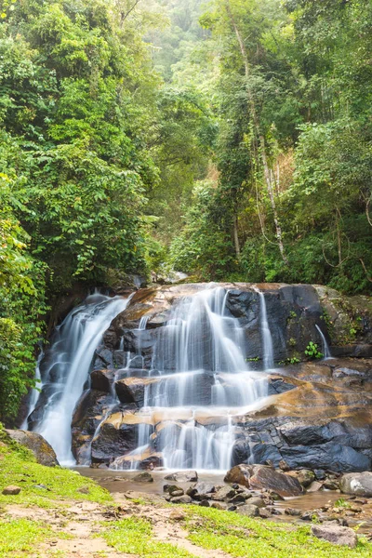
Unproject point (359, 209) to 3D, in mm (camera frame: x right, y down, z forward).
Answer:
(6236, -2491, 16484)

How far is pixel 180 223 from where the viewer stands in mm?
31391

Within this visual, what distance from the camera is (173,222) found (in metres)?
31.5

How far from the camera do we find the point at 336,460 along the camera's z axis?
9.91 m

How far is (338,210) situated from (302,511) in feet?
35.9

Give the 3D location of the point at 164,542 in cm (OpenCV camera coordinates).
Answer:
(-21, 256, 445)

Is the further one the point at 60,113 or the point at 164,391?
the point at 60,113

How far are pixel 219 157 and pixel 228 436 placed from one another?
13862 mm

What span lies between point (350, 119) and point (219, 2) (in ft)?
32.9

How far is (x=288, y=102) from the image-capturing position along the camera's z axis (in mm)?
19109

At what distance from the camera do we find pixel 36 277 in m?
12.4

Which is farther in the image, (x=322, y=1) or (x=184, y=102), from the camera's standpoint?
(x=184, y=102)

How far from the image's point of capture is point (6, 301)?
389 inches

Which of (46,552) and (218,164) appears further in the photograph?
(218,164)

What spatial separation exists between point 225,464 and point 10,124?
43.4 ft

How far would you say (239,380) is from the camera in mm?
12359

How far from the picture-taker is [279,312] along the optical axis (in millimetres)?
14414

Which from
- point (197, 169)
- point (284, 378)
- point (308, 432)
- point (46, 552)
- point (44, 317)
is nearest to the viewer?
point (46, 552)

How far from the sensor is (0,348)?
29.1 feet

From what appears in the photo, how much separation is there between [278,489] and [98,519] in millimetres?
4256

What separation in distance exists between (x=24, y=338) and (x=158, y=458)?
453 centimetres

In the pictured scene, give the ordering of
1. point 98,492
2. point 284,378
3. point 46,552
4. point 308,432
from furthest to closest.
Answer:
point 284,378
point 308,432
point 98,492
point 46,552

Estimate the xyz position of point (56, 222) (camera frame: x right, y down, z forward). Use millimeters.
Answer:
(-3879, -1682, 13711)
